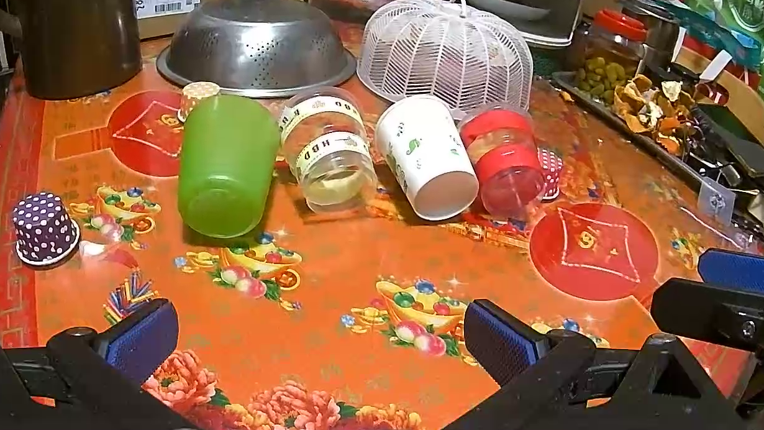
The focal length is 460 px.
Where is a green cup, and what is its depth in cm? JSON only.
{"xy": [231, 135], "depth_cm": 28.6}
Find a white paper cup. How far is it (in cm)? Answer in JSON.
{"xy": [418, 140], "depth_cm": 31.8}
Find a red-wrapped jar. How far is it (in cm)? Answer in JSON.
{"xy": [497, 137], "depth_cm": 32.8}
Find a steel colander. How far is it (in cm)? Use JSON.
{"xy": [249, 45], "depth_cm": 46.3}
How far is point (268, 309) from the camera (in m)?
0.259
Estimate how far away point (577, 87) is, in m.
0.570
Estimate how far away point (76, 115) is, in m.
0.416
